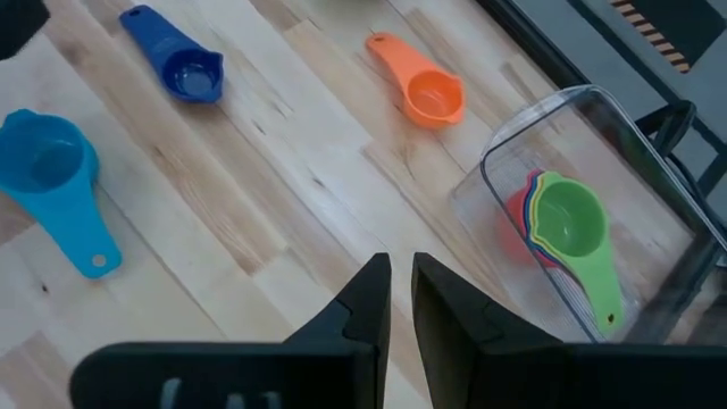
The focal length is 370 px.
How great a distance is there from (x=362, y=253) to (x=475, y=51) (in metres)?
0.274

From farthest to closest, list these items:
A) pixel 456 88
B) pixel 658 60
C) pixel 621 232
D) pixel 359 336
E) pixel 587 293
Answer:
pixel 658 60
pixel 621 232
pixel 456 88
pixel 587 293
pixel 359 336

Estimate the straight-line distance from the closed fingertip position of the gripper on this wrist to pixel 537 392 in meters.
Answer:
0.067

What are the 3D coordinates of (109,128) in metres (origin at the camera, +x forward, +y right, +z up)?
(0.327, -0.231, 0.070)

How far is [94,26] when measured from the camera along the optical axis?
0.346 meters

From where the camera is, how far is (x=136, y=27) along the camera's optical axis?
0.342m

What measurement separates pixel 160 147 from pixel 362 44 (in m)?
0.231

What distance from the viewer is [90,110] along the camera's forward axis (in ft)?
1.073

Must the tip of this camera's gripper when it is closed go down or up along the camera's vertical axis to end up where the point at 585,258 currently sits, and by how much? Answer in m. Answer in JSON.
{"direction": "down", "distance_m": 0.025}

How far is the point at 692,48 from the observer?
1.572 metres

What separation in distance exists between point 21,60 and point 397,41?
352 mm

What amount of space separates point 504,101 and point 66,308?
46.3 cm

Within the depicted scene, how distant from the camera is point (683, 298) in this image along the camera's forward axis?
38.1 cm

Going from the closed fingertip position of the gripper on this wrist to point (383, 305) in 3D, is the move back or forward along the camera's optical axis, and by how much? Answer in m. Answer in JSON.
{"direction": "back", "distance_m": 0.034}

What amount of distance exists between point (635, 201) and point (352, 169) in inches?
13.05

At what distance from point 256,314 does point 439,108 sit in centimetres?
26.5

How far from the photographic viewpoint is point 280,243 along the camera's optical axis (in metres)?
0.332

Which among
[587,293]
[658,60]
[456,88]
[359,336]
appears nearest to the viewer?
[359,336]

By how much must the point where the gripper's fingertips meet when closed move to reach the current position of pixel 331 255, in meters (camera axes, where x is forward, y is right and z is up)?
(0.230, -0.044, -0.026)

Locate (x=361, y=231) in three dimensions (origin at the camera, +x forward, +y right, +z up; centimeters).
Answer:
(35.0, -0.5, -2.3)

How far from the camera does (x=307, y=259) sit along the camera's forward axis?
0.333 m

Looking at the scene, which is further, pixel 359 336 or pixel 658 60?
pixel 658 60

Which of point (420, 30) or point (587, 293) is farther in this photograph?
point (420, 30)

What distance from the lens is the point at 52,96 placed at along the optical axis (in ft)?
1.062

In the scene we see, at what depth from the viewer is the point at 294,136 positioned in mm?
359

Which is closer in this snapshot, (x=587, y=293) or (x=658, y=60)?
(x=587, y=293)

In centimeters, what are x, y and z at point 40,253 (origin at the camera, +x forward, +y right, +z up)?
(29.2, -26.3, -3.8)
